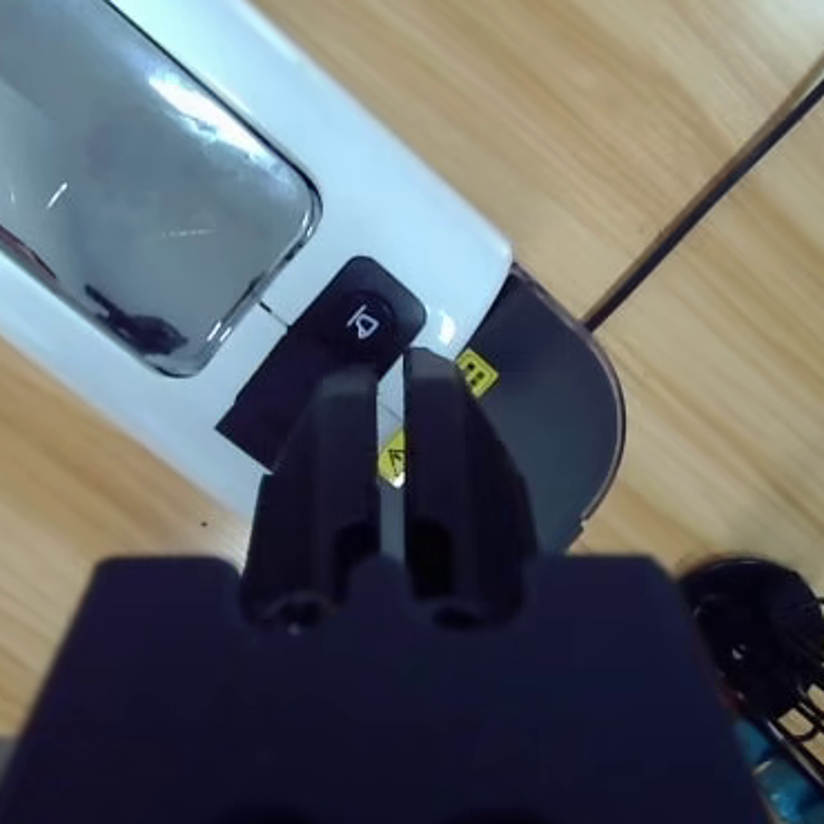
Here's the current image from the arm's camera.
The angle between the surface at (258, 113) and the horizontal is 10 deg.
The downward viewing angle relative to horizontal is 79 deg.
